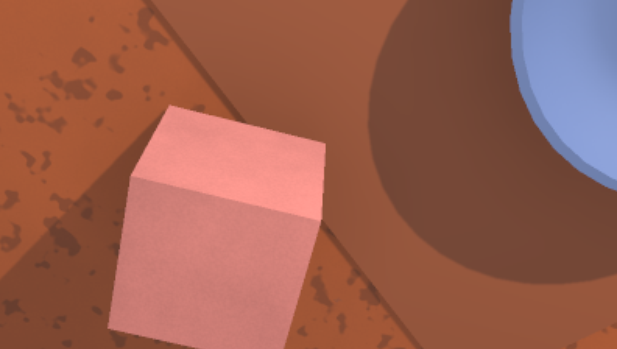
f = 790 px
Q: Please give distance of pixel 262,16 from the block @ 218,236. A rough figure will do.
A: Approximately 7 cm
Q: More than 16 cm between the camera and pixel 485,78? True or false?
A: True
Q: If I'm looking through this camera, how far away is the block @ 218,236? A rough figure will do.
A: Approximately 21 cm
